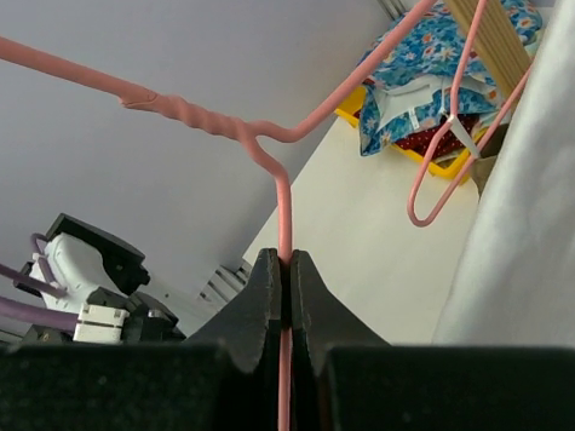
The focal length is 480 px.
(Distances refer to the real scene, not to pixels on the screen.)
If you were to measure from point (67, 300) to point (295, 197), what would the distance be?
0.649m

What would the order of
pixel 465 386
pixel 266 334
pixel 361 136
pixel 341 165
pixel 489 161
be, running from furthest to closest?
pixel 341 165, pixel 361 136, pixel 489 161, pixel 266 334, pixel 465 386

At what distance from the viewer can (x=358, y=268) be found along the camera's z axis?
32.86 inches

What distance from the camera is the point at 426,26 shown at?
819 millimetres

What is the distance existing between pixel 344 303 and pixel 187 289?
0.393 meters

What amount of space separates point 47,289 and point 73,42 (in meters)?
0.483

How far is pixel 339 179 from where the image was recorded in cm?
97.0

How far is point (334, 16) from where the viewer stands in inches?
40.43

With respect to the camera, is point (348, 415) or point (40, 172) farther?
point (40, 172)

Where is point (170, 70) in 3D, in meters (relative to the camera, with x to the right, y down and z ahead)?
(-0.217, -0.267, 0.864)

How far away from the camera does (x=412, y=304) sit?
73.7 cm

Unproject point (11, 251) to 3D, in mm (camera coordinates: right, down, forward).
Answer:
(-473, 61, 815)

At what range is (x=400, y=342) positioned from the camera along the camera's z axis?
2.365ft

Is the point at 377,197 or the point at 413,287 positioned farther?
the point at 377,197

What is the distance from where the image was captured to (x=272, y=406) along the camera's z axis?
5.6 centimetres

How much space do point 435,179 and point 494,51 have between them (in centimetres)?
33.3

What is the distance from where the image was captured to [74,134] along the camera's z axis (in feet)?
2.651
